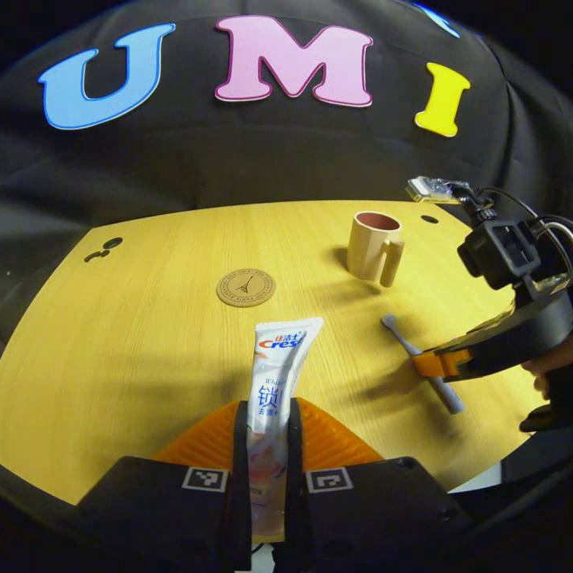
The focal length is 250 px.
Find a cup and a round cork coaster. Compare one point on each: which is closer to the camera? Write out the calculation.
Cup: pixel (373, 247), depth ≈ 34.4 cm
Round cork coaster: pixel (247, 288), depth ≈ 38.7 cm
Compare the depths: 34.4 < 38.7
Closer to the camera: cup
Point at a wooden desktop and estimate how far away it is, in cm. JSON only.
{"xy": [144, 334], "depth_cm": 31.3}
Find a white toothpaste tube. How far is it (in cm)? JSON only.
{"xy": [277, 375], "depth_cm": 13.7}
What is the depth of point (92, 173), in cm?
44.0
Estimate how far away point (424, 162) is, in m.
0.546
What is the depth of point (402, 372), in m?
0.248
